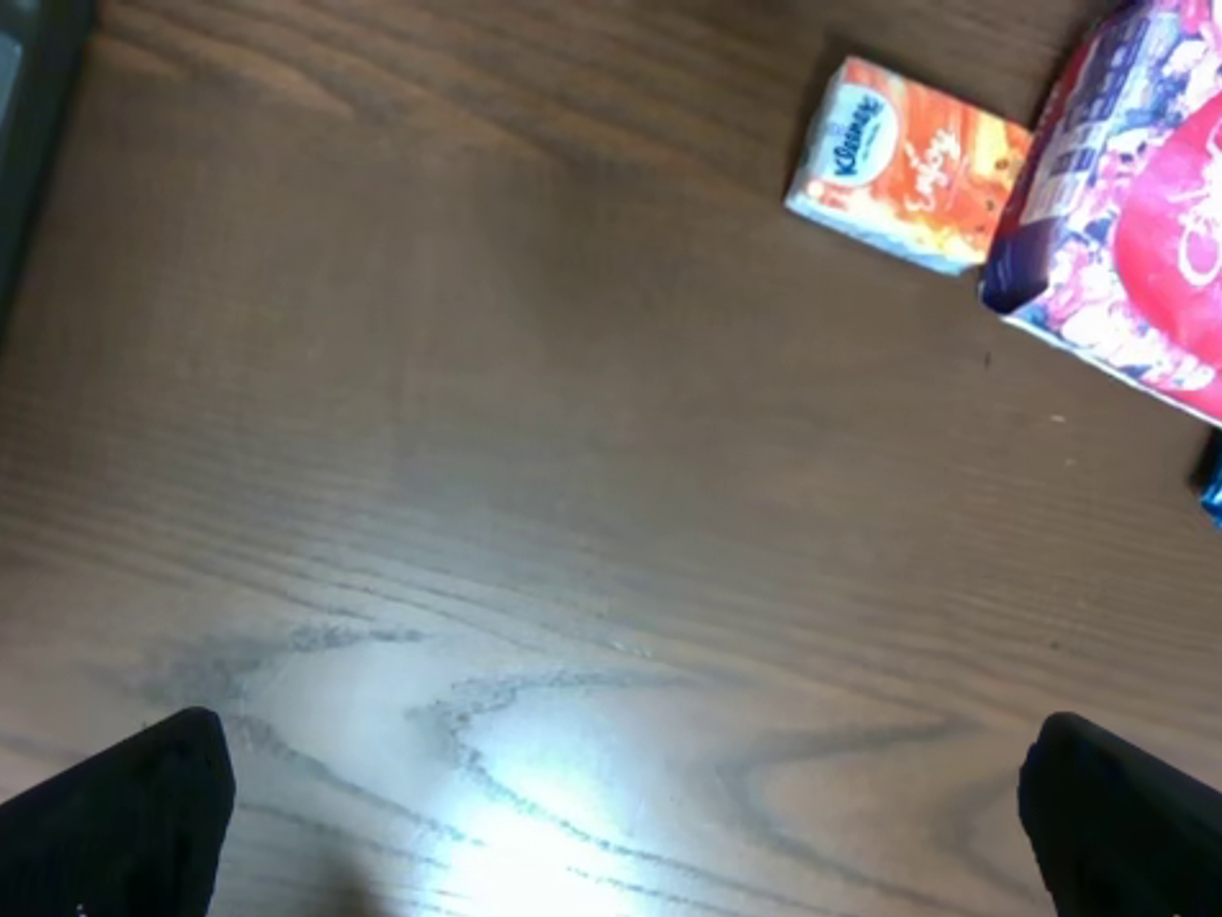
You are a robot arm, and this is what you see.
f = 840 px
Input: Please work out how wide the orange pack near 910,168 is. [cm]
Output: 7.3 cm
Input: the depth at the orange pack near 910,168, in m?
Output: 0.293 m
